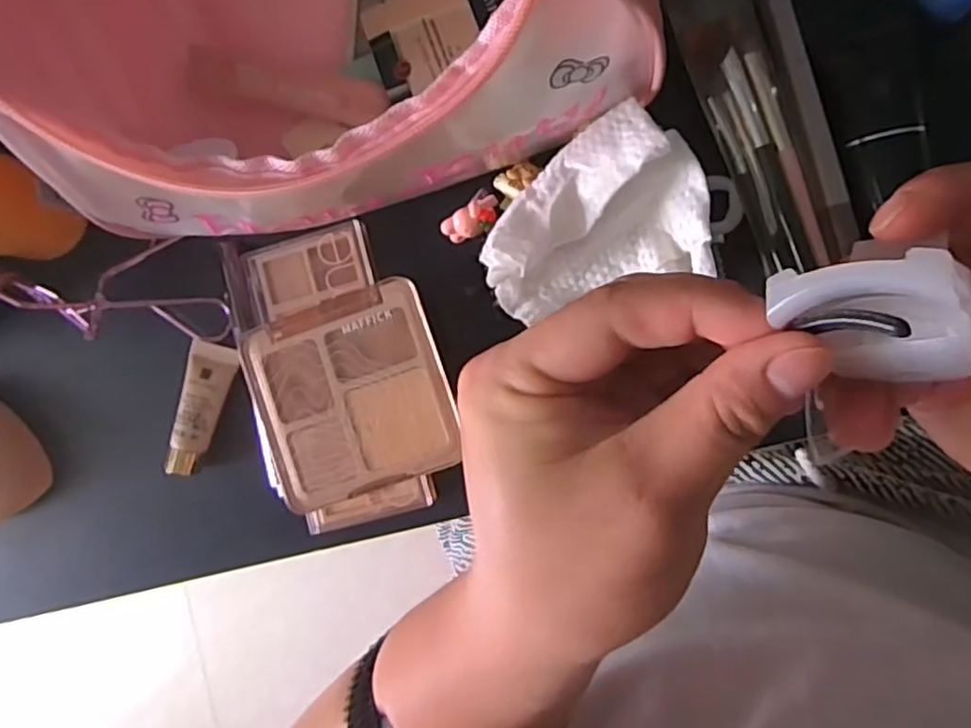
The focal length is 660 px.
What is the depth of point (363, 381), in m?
0.271
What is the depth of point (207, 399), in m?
0.294
